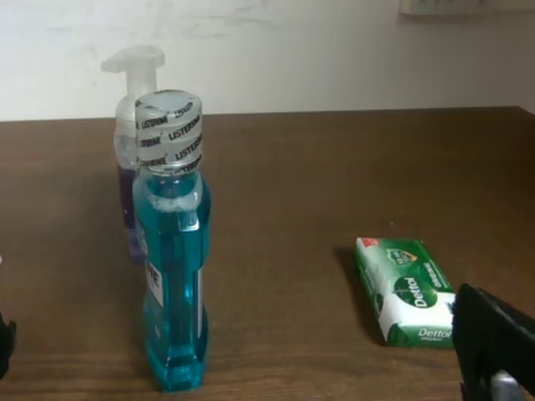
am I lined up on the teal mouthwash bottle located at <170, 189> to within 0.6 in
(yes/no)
no
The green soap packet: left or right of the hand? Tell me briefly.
Right!
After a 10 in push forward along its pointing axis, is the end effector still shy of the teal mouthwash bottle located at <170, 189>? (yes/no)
no
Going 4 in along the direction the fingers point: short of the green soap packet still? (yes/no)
yes
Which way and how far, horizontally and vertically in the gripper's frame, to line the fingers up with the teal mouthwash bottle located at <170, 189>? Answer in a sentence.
Move the gripper 0.8 in to the left and 1.0 in down.
